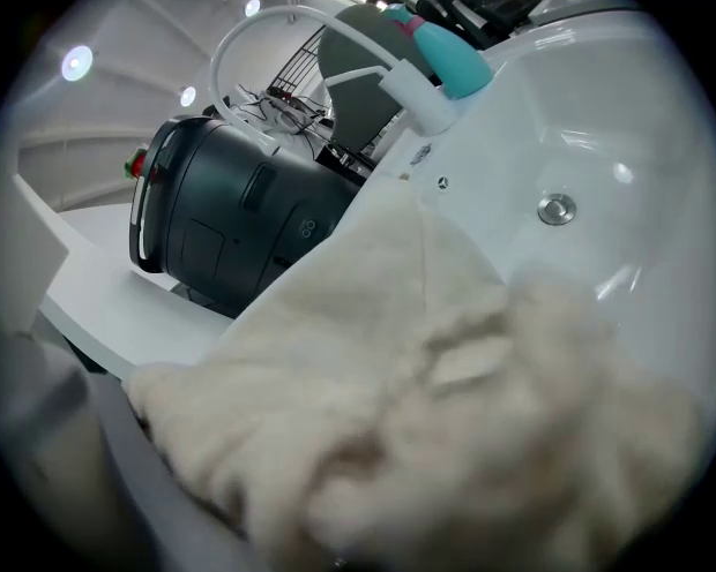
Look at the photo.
(1) Can you see whether the spot at (215, 202) or the spot at (474, 168) is farther from the camera? Reply in plain English.
Solution: As for the spot at (215, 202) and the spot at (474, 168), the farther away is the spot at (215, 202).
(2) What's the extra depth of the spot at (308, 230) beyond the spot at (487, 166)? Round it. Reply in plain English.
Solution: The distance from the camera to the spot at (308, 230) exceeds that to the spot at (487, 166) by 11 inches.
(3) Work out how far the spot at (207, 200) is from the camera's viewpoint. Round it. Reply in plain English.
Solution: The spot at (207, 200) is at a depth of 13 inches.
(4) What's the depth to the spot at (194, 251)? Round it. Reply in plain English.
Solution: Relative to the camera, the spot at (194, 251) sits at a depth of 15 inches.
(5) How far does the camera sit from the spot at (201, 209)? Round it. Reply in plain English.
Solution: Looking through the camera, the spot at (201, 209) is about 13 inches away.
(6) Report the point-to-point distance between the spot at (194, 251) and the spot at (215, 202). Round it. Reply in plain English.
Solution: The distance separating the spot at (194, 251) and the spot at (215, 202) is roughly 6 inches.
(7) Can you estimate how far the spot at (207, 200) is from the spot at (308, 230)? Round it. Reply in plain English.
Solution: The spot at (308, 230) and the spot at (207, 200) are 11 inches apart.
